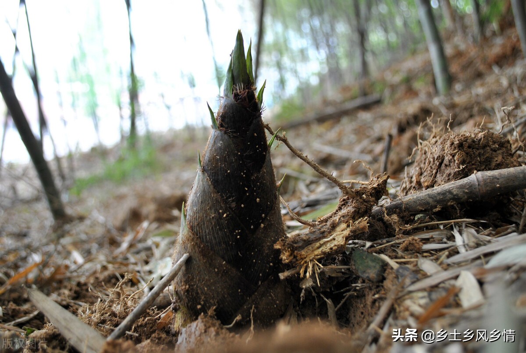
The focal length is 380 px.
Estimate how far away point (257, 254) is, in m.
0.337
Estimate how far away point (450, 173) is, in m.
0.393
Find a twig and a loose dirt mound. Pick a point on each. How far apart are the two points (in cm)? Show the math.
Twig: at (313, 163), depth ≈ 37.4 cm
Loose dirt mound: at (457, 159), depth ≈ 38.6 cm
Difference across the image ≈ 14.9 cm
Depth difference = 38.6 − 37.4 = 1.2 cm
Distance = √(difference across the image² + depth difference²) = √(14.9² + 1.2²) = 14.9 cm
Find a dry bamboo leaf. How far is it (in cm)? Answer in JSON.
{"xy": [442, 276], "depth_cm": 29.6}
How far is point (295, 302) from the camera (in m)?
0.363
